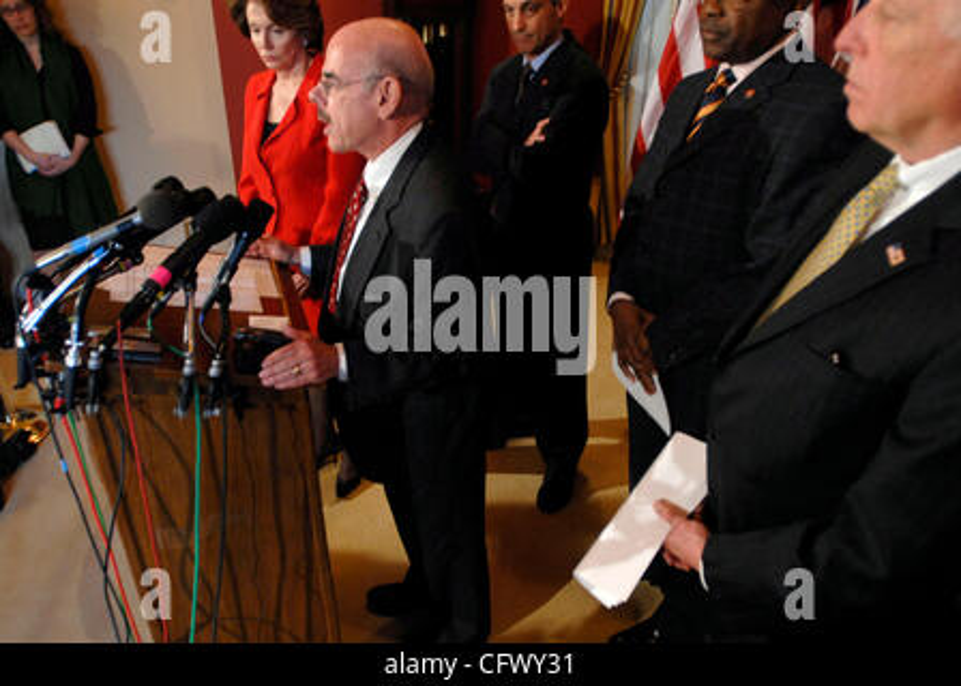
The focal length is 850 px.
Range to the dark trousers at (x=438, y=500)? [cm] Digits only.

250.9

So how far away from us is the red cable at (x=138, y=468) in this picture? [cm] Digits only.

214.3

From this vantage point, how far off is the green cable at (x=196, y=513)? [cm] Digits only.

224.3

